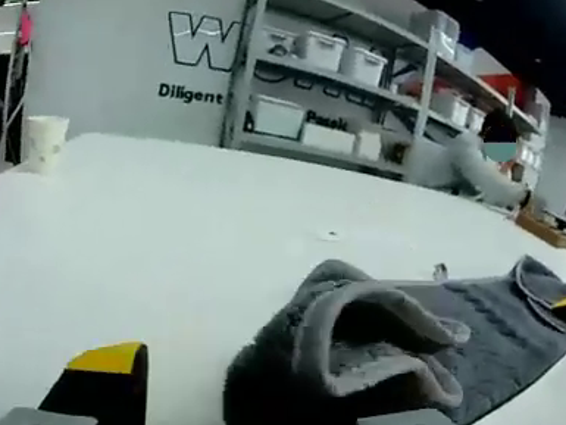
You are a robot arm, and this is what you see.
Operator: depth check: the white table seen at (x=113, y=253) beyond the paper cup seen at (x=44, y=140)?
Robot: no
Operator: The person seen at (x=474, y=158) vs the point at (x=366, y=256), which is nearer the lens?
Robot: point at (x=366, y=256)
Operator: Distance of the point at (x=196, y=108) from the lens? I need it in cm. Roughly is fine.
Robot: 239
